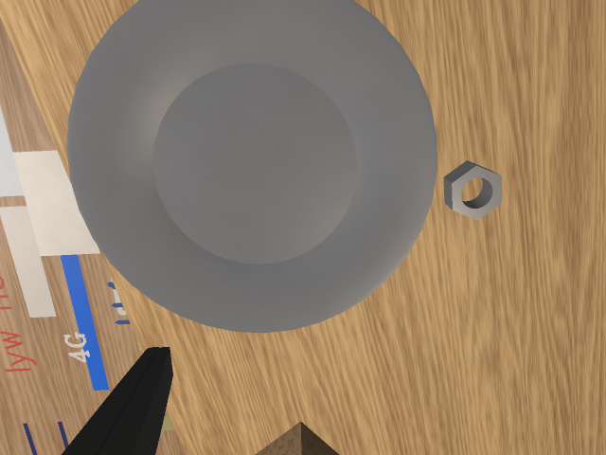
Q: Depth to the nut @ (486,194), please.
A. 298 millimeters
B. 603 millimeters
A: A
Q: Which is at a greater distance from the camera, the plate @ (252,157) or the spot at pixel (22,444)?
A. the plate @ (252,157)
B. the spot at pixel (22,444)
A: B
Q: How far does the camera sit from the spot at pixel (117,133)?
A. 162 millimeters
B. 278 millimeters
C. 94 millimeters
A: B
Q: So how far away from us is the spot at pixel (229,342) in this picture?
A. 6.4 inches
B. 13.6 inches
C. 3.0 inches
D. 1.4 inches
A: B
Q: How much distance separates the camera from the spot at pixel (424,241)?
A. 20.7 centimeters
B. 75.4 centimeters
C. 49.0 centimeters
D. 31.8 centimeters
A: D
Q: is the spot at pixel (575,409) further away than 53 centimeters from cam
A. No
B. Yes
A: A
